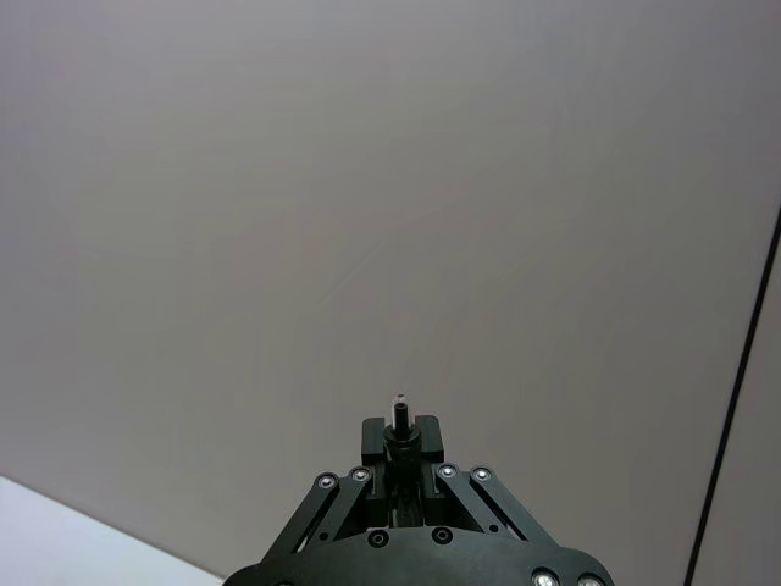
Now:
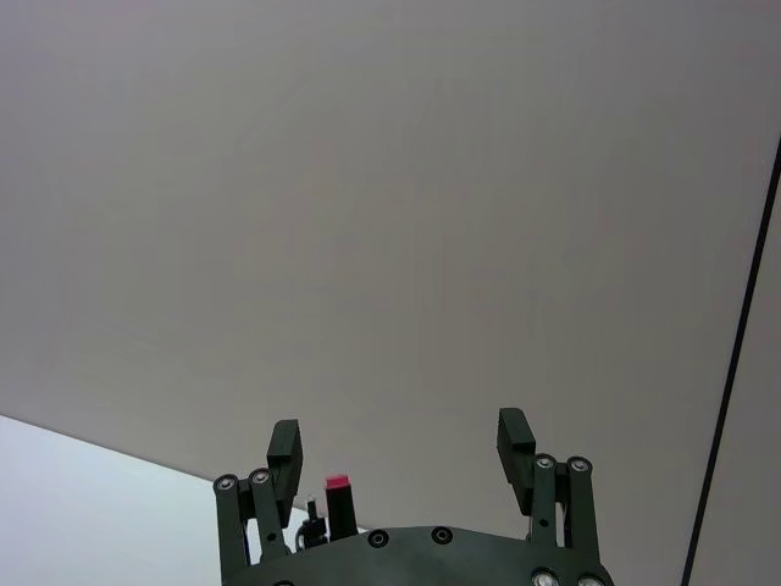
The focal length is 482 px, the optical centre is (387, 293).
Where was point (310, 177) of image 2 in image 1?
[322, 273]
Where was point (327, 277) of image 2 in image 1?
[325, 369]
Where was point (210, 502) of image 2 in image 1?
[170, 582]
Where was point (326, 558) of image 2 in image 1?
on the gripper
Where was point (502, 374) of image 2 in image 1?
hidden
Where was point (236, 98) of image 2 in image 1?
[262, 190]
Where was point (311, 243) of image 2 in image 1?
[314, 334]
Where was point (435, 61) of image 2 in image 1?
[453, 190]
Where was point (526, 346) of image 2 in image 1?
[512, 464]
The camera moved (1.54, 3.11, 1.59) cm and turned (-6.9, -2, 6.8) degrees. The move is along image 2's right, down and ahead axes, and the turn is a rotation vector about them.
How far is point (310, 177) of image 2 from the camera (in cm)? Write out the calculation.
Same point in image 1: (322, 273)
Lens distortion: small
Corrected for the turn = (322, 273) rotated by (6.9, 2, -6.8) degrees = (333, 222)
Parallax in y = 222 - 177 = 45 px
Pixels from centre = 222 - 293 = -71 px
Depth = (focal length * move down - pixels from centre * move ahead) / parallax = (482 * 3.11 - (-71) * 1.59) / 45 = (1499.02 - (-112.89)) / 45 = 1611.91 / 45 = 35.8 cm
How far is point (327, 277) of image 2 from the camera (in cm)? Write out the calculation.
Same point in image 1: (325, 369)
Lens distortion: small
Corrected for the turn = (325, 369) rotated by (6.9, 2, -6.8) degrees = (349, 316)
Parallax in y = 316 - 277 = 39 px
Pixels from centre = 316 - 293 = 23 px
Depth = (focal length * move down - pixels from centre * move ahead) / parallax = (482 * 3.11 - 23 * 1.59) / 39 = (1499.02 - 36.57) / 39 = 1462.45 / 39 = 37.5 cm
